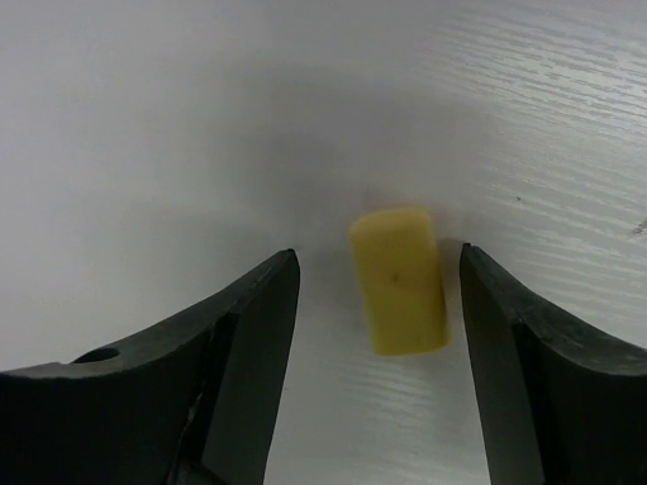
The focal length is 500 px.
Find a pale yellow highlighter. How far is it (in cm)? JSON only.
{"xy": [395, 250], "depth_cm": 14.1}
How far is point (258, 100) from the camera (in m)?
0.147
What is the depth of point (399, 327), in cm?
14.4
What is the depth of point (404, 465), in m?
0.161
